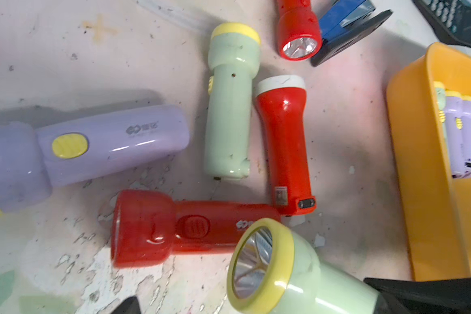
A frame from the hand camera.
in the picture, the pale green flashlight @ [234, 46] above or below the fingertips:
Above.
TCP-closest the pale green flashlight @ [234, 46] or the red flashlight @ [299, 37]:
The pale green flashlight.
